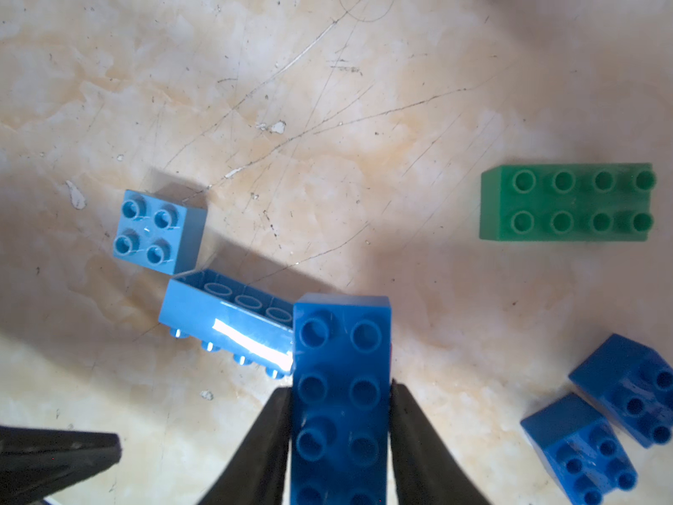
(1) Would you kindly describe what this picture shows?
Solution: A black gripper holds a blue toy brick above a scuffed, pale surface where several other blue bricks and a green one lie.
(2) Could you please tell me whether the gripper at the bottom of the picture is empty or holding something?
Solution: It is holding something, as a blue toy brick is between its fingers.
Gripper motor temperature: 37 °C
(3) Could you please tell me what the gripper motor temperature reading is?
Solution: It is 37 °C.
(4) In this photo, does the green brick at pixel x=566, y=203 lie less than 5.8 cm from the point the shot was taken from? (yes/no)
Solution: No
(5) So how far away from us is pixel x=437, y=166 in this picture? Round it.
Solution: About 15 cm
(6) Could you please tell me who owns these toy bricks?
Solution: Sorry, the photo can't show that.
